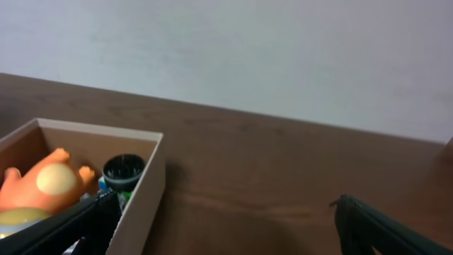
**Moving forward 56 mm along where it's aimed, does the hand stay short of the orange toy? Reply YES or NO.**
YES

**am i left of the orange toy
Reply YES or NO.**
NO

